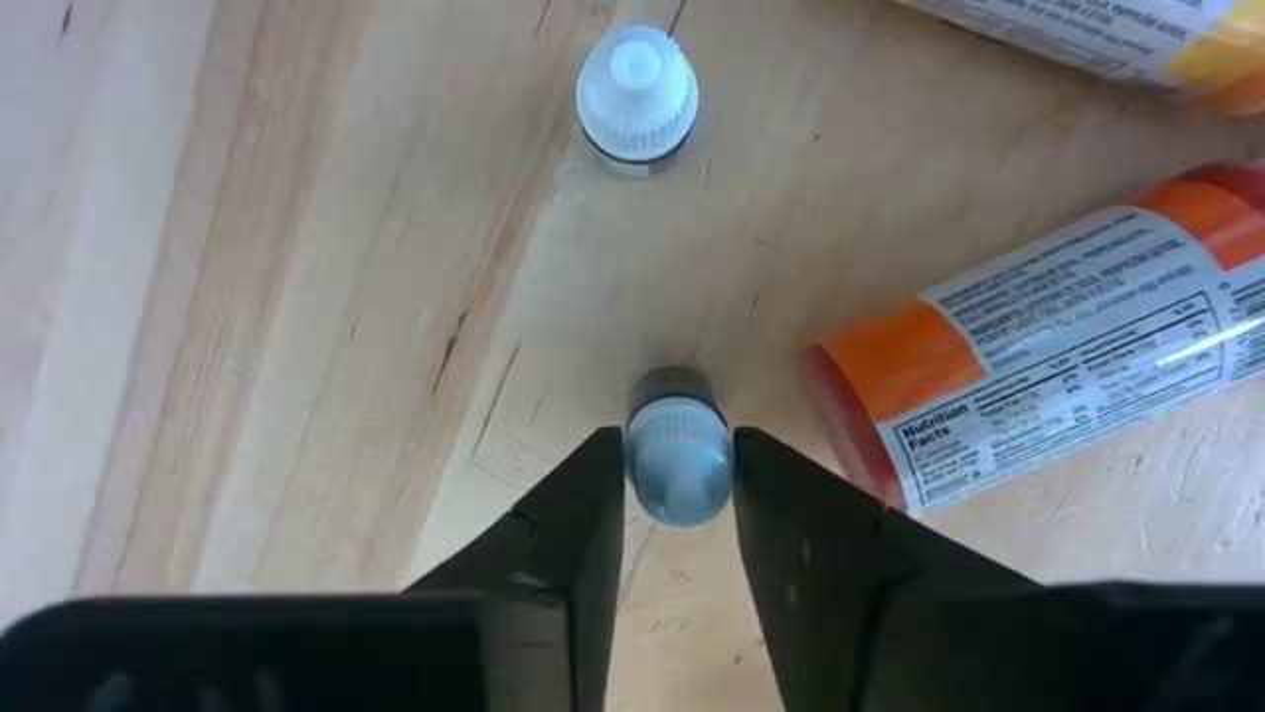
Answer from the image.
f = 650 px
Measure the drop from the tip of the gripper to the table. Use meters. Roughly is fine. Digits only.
0.02
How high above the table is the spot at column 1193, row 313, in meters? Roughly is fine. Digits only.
0.03
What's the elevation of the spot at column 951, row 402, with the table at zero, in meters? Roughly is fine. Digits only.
0.03
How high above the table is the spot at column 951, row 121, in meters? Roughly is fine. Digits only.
0.00
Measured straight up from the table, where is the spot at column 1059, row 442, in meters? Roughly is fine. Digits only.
0.03
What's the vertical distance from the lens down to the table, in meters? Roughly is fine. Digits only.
0.13
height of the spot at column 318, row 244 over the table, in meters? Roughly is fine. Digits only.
0.00
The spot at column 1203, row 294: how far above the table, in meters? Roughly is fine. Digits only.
0.03
